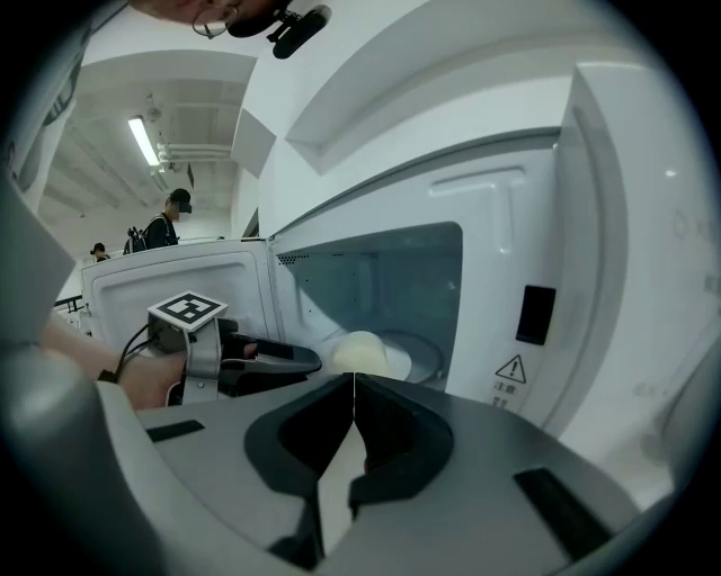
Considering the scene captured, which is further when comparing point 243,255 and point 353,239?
point 243,255

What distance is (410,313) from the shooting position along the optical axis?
35.5 cm

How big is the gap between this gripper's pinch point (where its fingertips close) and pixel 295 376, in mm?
110

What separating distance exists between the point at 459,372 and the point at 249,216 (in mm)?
1910

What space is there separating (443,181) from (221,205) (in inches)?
229.49

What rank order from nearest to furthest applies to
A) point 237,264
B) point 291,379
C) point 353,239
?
point 353,239
point 291,379
point 237,264

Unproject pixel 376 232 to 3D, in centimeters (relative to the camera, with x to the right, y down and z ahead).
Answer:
(1.0, -3.2, 9.6)

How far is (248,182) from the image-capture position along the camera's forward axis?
4.536 ft

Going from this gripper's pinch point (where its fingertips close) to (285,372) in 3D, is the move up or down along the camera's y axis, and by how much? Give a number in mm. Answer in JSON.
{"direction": "down", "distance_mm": 41}

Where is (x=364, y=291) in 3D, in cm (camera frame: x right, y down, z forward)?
(1.2, 1.2, 41.5)

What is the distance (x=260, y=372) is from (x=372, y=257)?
1.084 ft

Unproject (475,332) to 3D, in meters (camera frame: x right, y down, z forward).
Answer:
(0.048, 0.019, 0.061)

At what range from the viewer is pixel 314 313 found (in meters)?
0.335

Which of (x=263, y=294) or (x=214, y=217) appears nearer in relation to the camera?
(x=263, y=294)

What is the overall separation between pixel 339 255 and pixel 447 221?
0.976 feet

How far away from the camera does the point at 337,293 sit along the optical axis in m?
0.369

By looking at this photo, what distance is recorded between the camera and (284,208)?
0.578 meters

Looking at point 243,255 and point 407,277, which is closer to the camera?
point 243,255

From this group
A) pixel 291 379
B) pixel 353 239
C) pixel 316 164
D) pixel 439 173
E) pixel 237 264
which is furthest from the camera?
pixel 316 164

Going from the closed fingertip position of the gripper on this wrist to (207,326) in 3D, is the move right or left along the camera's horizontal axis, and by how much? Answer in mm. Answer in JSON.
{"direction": "left", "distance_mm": 127}

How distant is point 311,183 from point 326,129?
22.2cm

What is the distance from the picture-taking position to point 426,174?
6.7 cm

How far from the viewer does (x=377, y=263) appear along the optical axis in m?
0.415

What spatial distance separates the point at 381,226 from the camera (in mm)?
93

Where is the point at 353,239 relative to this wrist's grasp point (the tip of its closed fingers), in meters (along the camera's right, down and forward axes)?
(0.002, -0.089, 0.018)

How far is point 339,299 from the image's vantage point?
1.232ft

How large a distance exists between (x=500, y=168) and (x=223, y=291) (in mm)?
329
